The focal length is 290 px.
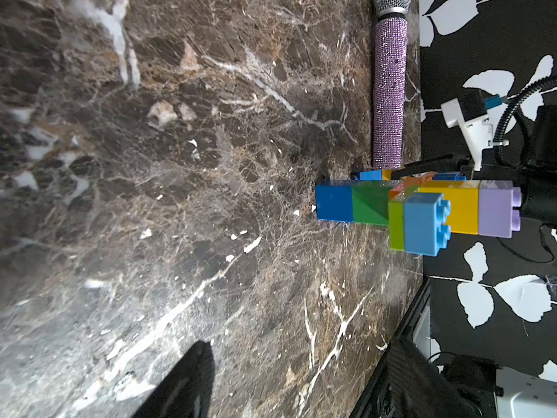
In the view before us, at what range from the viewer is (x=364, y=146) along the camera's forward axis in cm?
36.9

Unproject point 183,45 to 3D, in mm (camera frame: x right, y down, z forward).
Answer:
(-53, -87, 160)

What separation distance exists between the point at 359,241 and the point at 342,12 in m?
0.257

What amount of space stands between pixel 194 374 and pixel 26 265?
0.273ft

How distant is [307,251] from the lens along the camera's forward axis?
0.894 feet

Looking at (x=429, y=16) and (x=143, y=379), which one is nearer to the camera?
(x=143, y=379)

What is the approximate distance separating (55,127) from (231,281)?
12.6 cm

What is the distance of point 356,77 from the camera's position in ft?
1.112

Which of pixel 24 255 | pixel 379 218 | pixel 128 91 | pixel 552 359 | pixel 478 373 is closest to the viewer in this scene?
pixel 24 255

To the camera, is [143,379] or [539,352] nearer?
[143,379]

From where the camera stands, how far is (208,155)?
0.587ft

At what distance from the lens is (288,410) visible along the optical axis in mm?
263

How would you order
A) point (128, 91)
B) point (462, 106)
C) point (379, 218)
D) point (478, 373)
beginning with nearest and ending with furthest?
point (128, 91), point (379, 218), point (462, 106), point (478, 373)

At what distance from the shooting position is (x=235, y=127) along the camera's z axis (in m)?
0.194

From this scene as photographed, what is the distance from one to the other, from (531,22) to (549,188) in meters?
0.449

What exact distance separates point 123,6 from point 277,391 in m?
0.267

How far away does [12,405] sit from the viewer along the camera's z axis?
119 mm

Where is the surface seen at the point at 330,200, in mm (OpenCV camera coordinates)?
(49, -8, 267)

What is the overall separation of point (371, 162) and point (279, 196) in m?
0.207

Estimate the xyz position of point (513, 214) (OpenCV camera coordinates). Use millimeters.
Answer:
(164, 3, 188)

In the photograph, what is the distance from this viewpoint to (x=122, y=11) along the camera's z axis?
0.135m

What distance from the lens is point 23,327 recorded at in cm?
11.9

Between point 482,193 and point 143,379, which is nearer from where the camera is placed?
point 143,379
